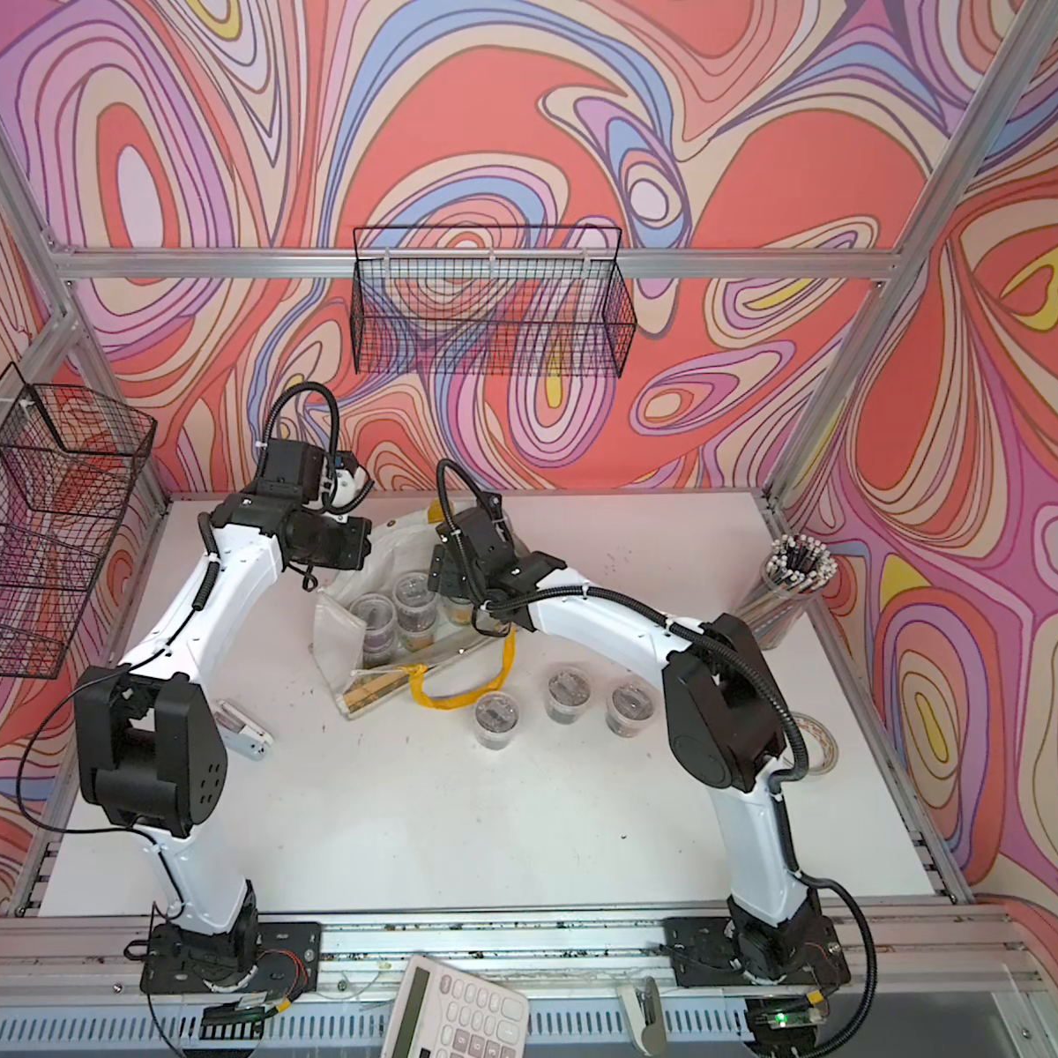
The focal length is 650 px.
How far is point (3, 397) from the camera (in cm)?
80.6
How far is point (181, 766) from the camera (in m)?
0.472
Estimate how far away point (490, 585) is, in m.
0.712
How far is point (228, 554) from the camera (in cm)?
57.9
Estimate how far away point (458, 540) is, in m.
0.751
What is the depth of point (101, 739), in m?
0.475
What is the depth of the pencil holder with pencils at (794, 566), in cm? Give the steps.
Edge pixels: (771, 543), (817, 590)
Real span ~ 8.6 cm
Apparent span = sqrt((817 - 771)**2 + (590 - 543)**2) = 66 px
Distance from the camera = focal length * real span / apparent span = 650 * 8.6 / 66 = 84.7 cm
